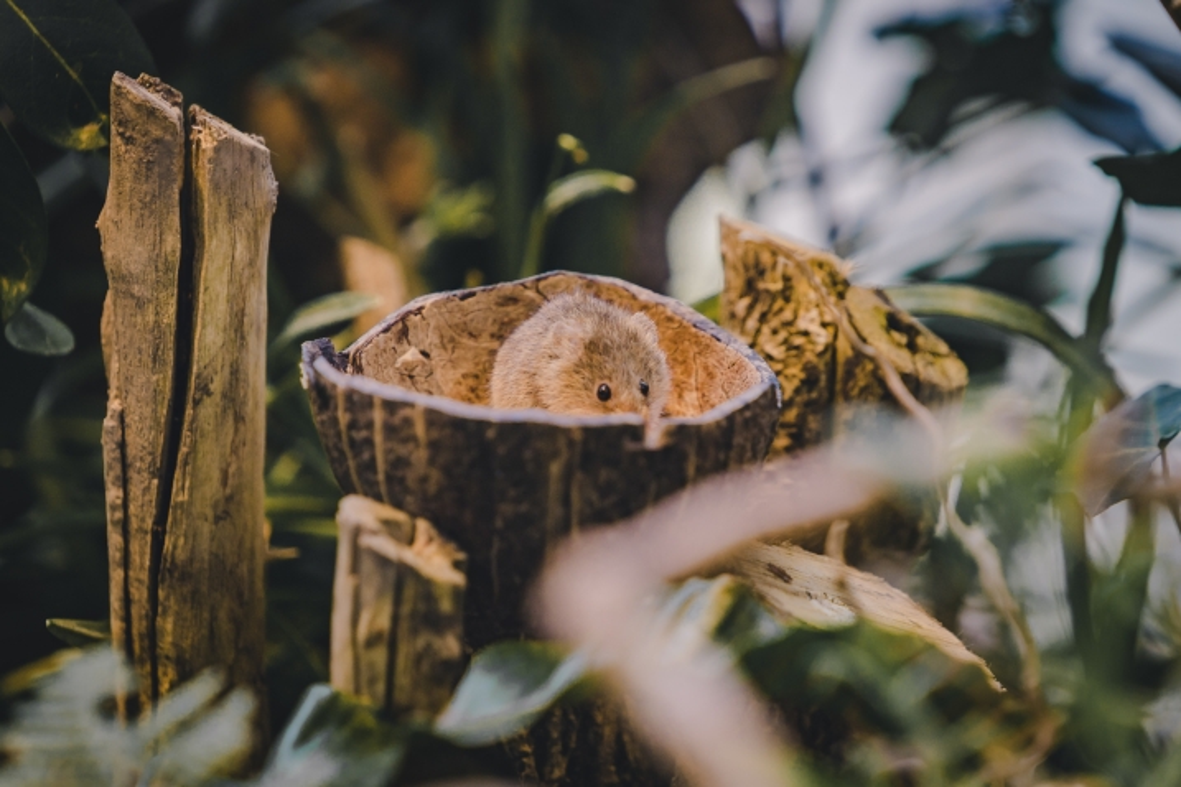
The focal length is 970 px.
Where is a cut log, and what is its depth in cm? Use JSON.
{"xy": [183, 391], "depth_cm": 23.2}
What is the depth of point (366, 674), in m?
0.202
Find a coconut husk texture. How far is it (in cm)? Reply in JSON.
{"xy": [524, 456], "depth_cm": 19.5}
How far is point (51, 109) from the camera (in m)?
0.251
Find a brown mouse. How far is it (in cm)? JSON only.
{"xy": [583, 361], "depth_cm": 29.3}
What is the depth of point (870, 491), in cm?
28.1
